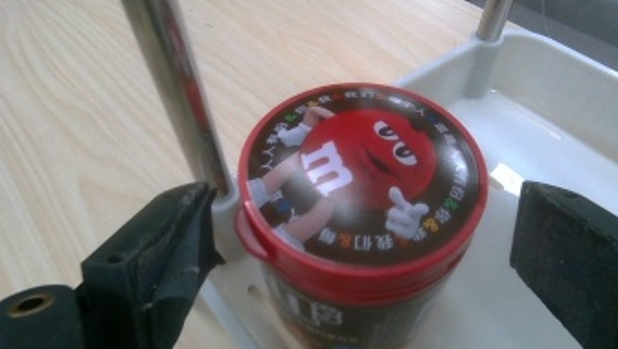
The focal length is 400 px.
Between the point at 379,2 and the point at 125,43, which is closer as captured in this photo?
the point at 125,43

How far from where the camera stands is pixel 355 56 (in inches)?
12.73

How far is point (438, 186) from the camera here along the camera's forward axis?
0.271 feet

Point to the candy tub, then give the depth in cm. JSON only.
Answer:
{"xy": [361, 223], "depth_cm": 7.9}

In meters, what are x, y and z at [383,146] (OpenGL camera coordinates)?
(0.017, 0.006, -0.090)

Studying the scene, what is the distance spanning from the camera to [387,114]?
0.373 feet

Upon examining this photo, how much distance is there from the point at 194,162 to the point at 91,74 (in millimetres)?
238

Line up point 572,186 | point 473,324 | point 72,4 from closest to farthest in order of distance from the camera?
point 473,324
point 572,186
point 72,4

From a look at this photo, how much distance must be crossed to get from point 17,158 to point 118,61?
10.7 centimetres

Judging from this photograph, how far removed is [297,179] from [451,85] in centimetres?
15.8

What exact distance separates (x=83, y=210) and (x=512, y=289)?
23.1 centimetres

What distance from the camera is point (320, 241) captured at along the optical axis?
0.281 feet

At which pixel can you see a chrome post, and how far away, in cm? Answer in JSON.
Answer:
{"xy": [166, 74], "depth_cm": 10.1}

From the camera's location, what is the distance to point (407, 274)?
89mm

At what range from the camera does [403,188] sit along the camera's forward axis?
83 mm

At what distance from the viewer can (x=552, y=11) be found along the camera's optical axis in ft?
5.16

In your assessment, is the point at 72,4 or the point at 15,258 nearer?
the point at 15,258

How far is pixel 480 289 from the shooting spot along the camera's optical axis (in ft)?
0.55

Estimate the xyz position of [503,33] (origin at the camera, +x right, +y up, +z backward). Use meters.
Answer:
(0.105, 0.076, -0.211)
